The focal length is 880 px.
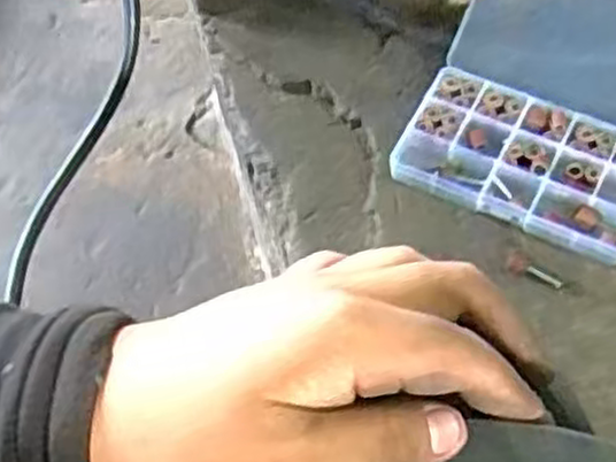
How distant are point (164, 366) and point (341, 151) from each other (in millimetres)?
426

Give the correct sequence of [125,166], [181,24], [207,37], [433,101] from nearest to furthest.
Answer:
[433,101] < [207,37] < [125,166] < [181,24]

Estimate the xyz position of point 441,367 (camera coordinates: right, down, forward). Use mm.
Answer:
(36, 36, 232)

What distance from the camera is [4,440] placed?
0.231m

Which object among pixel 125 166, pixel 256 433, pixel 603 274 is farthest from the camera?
pixel 125 166

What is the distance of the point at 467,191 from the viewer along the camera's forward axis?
0.597 metres

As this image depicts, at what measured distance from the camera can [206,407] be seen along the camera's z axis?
0.215 metres

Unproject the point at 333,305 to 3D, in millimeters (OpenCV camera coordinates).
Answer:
(7, 19, 228)

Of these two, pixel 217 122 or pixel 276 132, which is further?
pixel 217 122

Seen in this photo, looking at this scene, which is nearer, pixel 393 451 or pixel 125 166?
pixel 393 451

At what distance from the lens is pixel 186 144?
90.6 centimetres

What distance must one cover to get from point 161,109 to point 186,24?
12.1 centimetres

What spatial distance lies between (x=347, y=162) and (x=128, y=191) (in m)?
0.363

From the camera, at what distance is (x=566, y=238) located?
0.573 meters

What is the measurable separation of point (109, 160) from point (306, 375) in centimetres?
73.8

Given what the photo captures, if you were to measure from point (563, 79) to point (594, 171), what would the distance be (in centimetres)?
7.7

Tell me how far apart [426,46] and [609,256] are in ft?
0.684

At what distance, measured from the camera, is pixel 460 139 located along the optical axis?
61.4cm

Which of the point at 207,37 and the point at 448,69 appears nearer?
the point at 448,69

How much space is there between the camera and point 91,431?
0.739 ft

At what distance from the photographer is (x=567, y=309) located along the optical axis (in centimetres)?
55.4

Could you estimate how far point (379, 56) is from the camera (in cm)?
66.9

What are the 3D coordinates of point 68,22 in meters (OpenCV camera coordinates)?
(-0.267, -0.232, 1.009)
